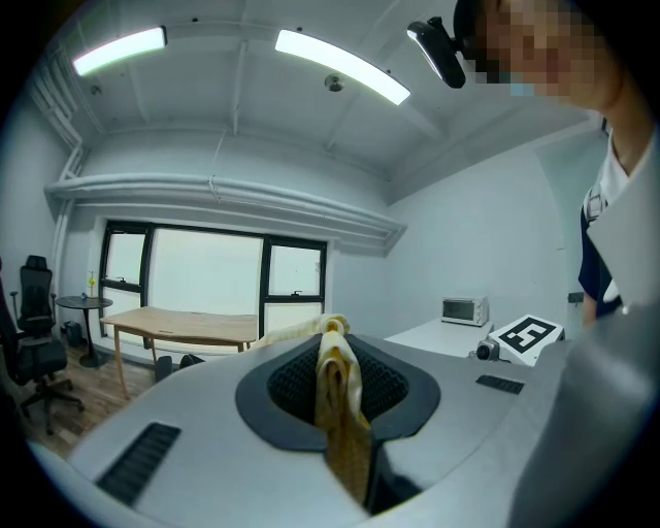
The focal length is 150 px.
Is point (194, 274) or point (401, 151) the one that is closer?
point (194, 274)

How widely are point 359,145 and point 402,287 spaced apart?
2.600m

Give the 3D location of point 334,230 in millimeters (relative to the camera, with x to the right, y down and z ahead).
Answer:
(21, -483, 2449)

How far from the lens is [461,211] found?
164.9cm

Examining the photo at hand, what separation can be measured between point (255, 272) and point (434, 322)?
244.6cm

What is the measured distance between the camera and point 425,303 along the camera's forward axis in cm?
204.7

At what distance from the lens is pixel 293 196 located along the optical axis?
161.7 centimetres

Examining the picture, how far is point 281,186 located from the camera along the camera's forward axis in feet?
6.670

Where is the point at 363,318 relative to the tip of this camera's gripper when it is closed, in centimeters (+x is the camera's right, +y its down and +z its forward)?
(51.3, 94.1, 246.7)

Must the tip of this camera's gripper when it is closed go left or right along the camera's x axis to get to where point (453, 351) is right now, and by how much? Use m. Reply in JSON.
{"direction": "right", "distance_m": 0.777}

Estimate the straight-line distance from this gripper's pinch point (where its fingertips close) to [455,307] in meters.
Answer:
1.845

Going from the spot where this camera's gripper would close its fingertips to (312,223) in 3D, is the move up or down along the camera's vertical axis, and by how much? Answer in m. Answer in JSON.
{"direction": "up", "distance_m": 0.616}

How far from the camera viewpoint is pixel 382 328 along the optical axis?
2.734m

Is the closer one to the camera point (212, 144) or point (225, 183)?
point (225, 183)

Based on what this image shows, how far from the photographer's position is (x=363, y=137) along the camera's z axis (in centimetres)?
223.2

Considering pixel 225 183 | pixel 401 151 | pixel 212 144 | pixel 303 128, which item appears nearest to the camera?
pixel 225 183

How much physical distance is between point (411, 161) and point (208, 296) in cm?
400.9

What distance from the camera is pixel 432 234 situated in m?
2.046

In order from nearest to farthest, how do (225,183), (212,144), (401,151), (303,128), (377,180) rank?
(225,183), (212,144), (303,128), (401,151), (377,180)

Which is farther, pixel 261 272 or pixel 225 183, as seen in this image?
pixel 261 272

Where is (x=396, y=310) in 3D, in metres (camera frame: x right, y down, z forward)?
(1.089, 0.867, 2.514)

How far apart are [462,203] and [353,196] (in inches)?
66.77

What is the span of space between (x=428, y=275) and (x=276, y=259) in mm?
2273

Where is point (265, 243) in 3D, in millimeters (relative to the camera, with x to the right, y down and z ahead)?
(-1016, -254, 2220)

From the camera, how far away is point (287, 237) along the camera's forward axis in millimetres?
2379

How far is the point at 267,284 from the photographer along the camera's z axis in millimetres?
2187

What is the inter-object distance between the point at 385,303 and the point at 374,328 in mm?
499
